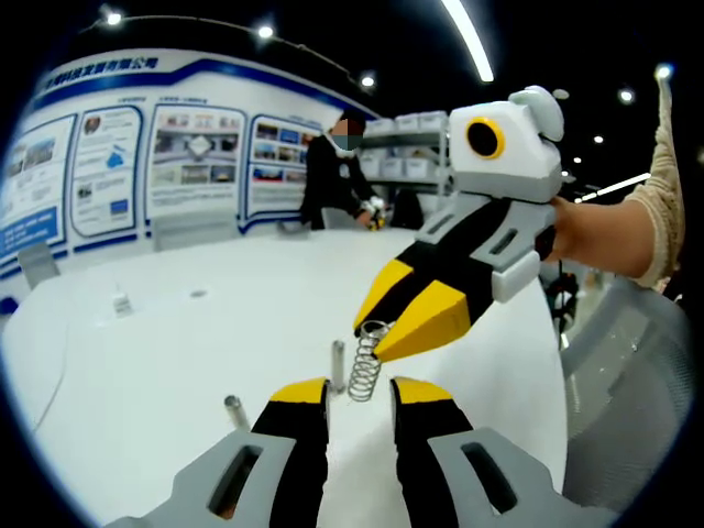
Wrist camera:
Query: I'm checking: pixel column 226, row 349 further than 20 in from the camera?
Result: No.
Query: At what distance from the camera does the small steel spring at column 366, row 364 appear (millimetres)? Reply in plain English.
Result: The camera is separated from the small steel spring at column 366, row 364 by 112 mm.
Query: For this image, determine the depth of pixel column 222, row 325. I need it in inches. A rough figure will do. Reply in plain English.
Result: Measured from the camera, pixel column 222, row 325 is 12 in away.
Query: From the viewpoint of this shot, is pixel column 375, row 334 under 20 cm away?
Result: Yes.
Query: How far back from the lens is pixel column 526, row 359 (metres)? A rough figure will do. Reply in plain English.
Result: The camera sees pixel column 526, row 359 at a depth of 0.25 m.
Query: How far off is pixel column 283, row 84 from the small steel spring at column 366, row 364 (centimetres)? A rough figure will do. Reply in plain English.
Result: The segment joining the small steel spring at column 366, row 364 and pixel column 283, row 84 has a length of 294 cm.
